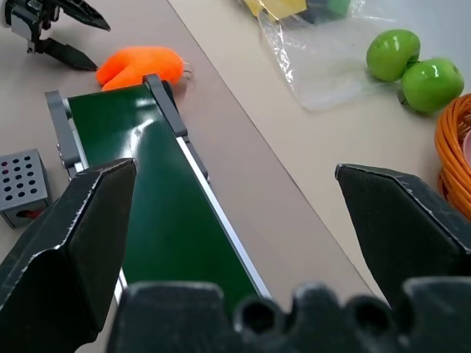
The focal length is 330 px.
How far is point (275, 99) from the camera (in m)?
0.452
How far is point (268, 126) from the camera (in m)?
0.418
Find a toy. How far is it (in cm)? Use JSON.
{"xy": [125, 68], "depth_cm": 39.1}
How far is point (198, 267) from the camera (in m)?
0.224
